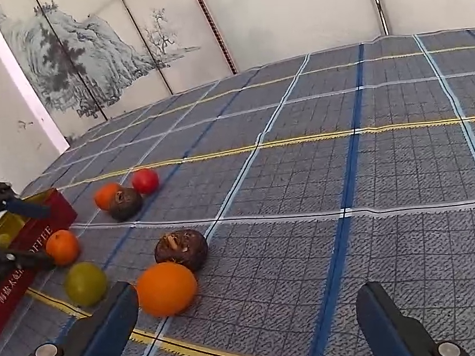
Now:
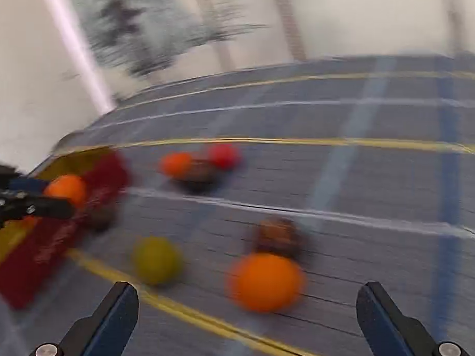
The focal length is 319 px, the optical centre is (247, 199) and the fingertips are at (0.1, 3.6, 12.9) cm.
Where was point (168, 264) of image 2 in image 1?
[94, 285]
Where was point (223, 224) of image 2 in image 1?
[143, 243]
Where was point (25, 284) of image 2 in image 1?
out of view
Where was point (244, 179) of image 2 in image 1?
[164, 199]
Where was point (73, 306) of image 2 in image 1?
[29, 336]
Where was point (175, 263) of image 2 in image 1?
[101, 284]
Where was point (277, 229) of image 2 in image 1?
[176, 240]
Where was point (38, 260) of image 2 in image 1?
[2, 301]
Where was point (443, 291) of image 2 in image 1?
[340, 275]
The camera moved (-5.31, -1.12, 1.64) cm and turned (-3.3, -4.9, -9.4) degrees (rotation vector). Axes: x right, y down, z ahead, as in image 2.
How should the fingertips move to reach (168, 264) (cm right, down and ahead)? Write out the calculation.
Same point in image 1: (94, 285)
Lens distortion: too large to triangulate
Depth by eye ≈ 22.0 cm
Right of the camera ≈ -5.6 cm
Down from the camera ≈ 4.6 cm
Offset = (right, down, depth) − fingertips = (-5.6, 4.6, 22.0) − (0.1, 3.6, 12.9) = (-5.7, 1.0, 9.1) cm
Between the fingers? no
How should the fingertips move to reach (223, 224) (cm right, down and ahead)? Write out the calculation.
Same point in image 1: (143, 243)
Lens distortion: too large to triangulate
Depth by eye ≈ 26.8 cm
Right of the camera = (x − centre x) × depth ÷ focal length = (223 − 247) × 26.8 ÷ 319 = -2.0 cm
Down from the camera = (y − centre y) × depth ÷ focal length = (224 − 199) × 26.8 ÷ 319 = 2.1 cm
Offset = (right, down, depth) − fingertips = (-2.0, 2.1, 26.8) − (0.1, 3.6, 12.9) = (-2.1, -1.5, 13.9) cm
Between the fingers? no
